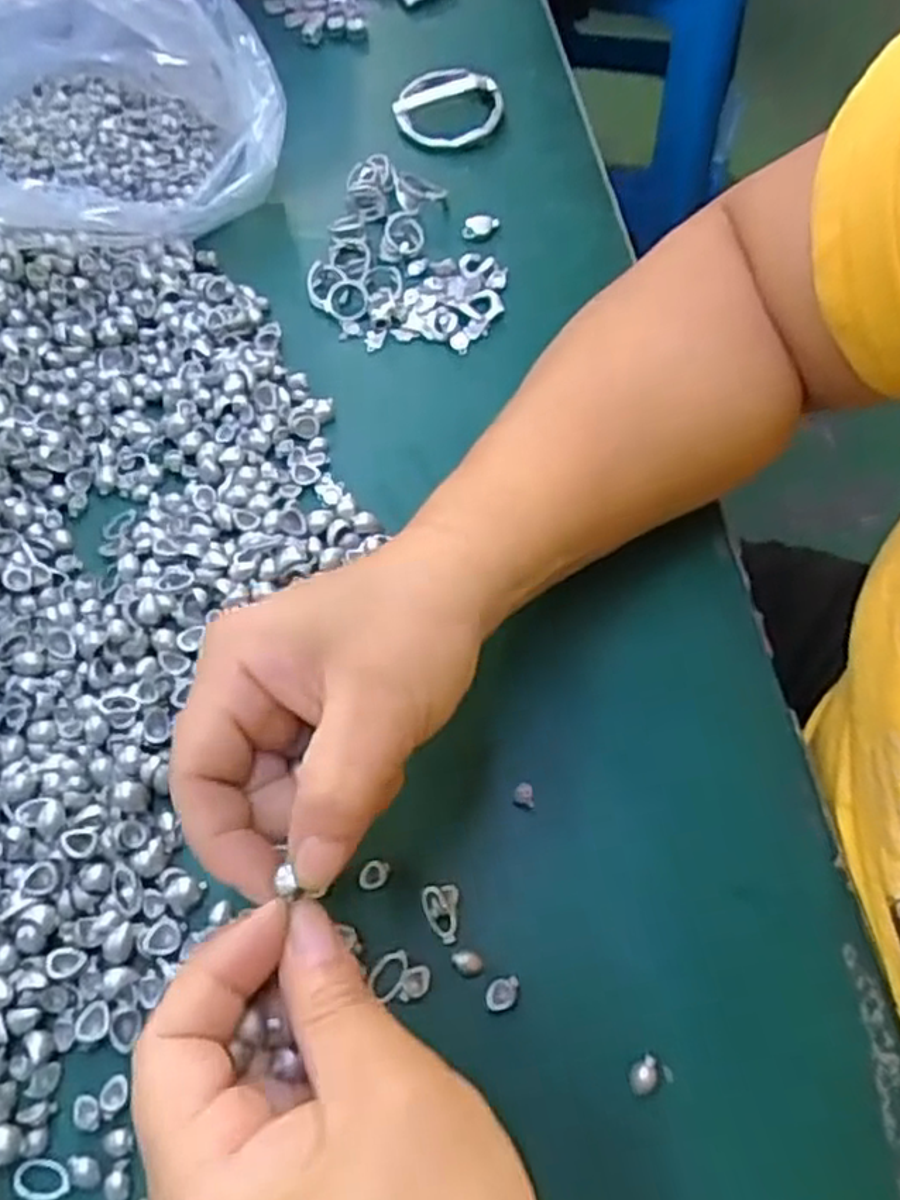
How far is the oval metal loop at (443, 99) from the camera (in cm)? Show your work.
Edge pixels: (392, 111), (505, 111)
True size ~ 6.4 cm
Size in the image = 505 - 392 = 113 px
Focal length ~ 890 px
Depth = focal length * true size / size in the image = 890 * 6.4 / 113 = 50.4 cm
